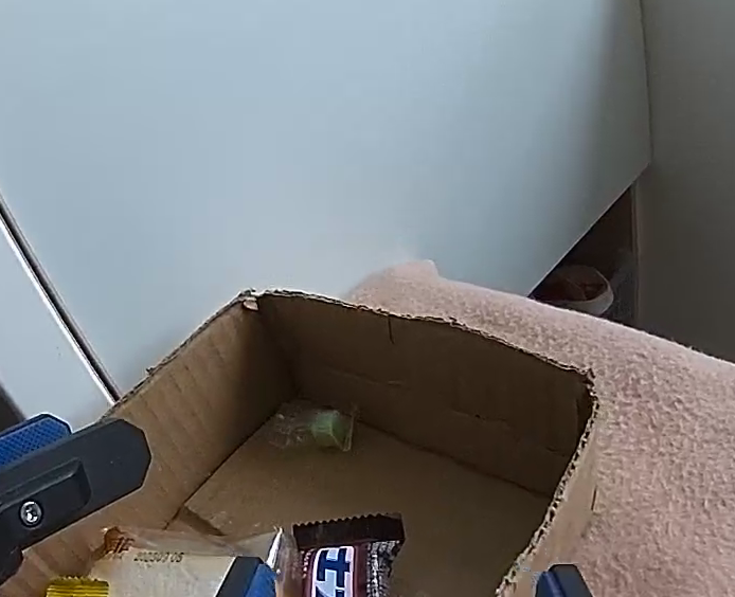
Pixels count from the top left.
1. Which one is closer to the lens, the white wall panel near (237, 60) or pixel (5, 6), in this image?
Pixel (5, 6)
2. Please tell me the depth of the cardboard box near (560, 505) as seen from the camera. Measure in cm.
16.0 cm
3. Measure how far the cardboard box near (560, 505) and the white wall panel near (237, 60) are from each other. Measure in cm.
25.0 cm
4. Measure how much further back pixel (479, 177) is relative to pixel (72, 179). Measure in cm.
21.6 cm
